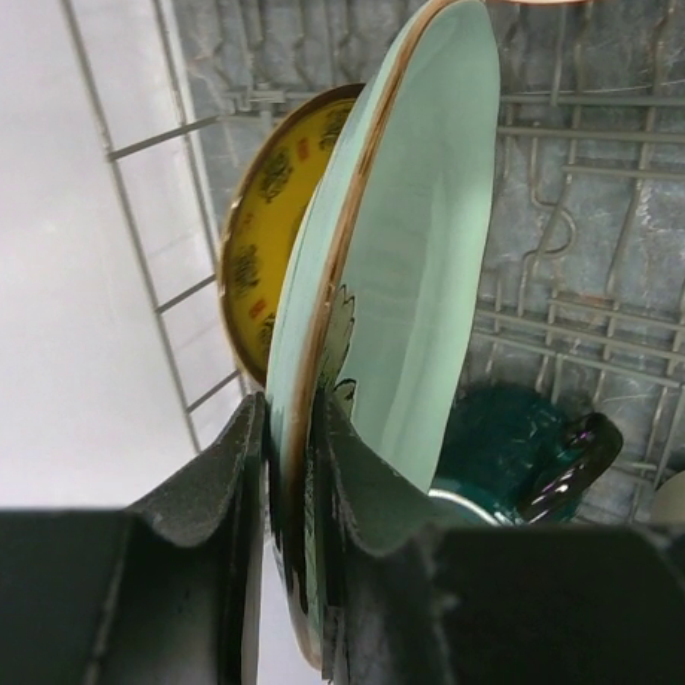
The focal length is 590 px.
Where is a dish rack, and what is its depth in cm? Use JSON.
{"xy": [621, 304], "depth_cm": 28.4}
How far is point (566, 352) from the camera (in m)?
0.31
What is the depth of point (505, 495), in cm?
27.4
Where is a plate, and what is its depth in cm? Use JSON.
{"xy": [277, 186], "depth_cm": 24.5}
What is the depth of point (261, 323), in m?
0.26
